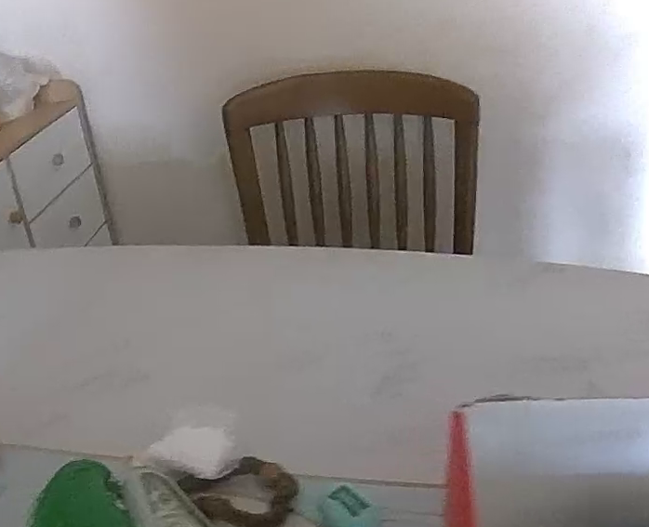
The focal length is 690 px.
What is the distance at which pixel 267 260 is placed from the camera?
0.67 m

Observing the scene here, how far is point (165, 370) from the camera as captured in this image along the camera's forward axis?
527mm

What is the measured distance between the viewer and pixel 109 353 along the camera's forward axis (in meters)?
0.56

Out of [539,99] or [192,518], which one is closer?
[192,518]

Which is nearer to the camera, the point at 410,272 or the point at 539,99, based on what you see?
the point at 410,272

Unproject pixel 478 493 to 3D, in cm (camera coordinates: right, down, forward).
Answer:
(8.0, 11.2, 32.9)

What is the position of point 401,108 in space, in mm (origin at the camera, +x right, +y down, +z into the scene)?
(137, -272, 1186)

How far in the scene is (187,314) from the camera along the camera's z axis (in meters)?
0.60

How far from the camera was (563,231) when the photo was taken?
134.0 cm

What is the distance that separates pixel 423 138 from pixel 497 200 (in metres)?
0.22

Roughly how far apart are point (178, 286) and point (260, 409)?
0.661 feet

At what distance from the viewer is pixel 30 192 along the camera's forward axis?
1135 millimetres

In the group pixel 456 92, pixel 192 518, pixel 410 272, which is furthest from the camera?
pixel 456 92

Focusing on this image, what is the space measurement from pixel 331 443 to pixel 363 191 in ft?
2.94

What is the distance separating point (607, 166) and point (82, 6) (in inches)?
41.30

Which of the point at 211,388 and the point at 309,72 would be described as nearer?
the point at 211,388

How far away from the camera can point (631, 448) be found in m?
0.31

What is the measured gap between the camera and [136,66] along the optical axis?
1293 mm

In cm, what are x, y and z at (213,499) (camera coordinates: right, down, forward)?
(-6.4, 13.9, 38.8)

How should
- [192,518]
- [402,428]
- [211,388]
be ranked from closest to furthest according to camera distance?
[192,518]
[402,428]
[211,388]

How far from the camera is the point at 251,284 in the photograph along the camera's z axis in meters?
0.63

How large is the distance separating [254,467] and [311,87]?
34.94 inches

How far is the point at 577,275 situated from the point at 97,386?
17.05 inches
